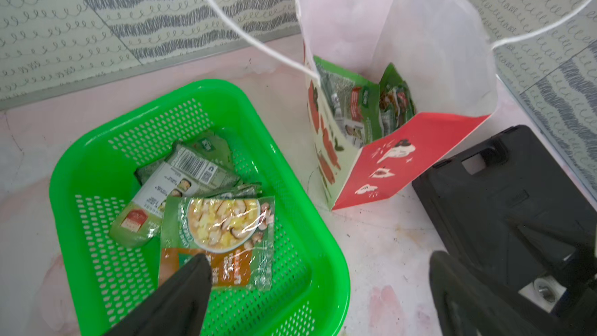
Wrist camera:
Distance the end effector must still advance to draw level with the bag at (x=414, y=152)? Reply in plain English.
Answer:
13.6 centimeters.
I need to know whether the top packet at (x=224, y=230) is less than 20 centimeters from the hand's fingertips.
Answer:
no
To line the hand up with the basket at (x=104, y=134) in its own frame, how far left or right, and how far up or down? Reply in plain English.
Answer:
Move 30.3 centimeters left and 5.5 centimeters down.
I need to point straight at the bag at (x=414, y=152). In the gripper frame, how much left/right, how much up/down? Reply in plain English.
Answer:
The gripper should go 9.6 centimeters right and 3.0 centimeters down.
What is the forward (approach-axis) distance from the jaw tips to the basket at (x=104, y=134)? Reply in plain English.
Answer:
Around 22.4 centimeters forward.
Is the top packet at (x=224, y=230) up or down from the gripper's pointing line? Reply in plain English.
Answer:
Shift down.
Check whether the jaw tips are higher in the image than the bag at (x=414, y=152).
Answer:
No.
